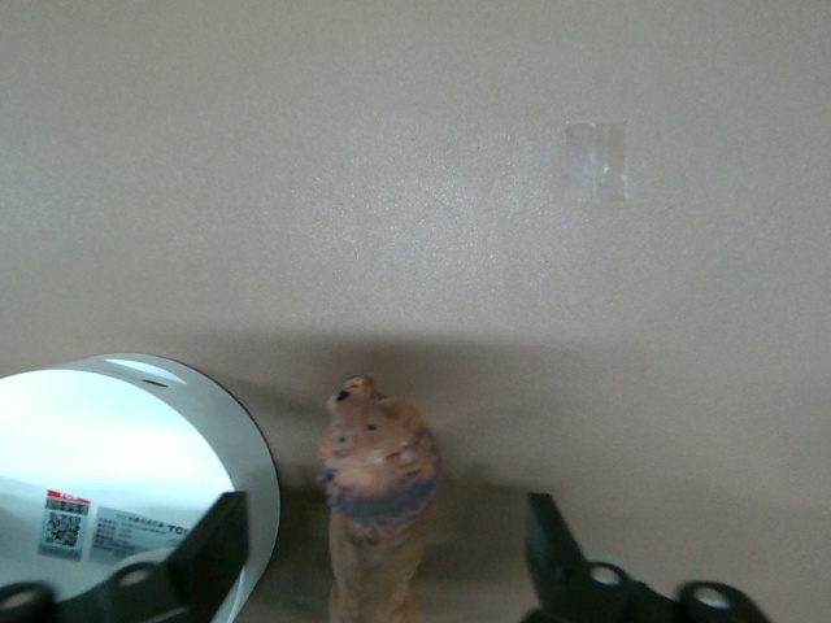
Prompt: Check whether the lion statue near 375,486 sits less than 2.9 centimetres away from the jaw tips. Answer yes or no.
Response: No

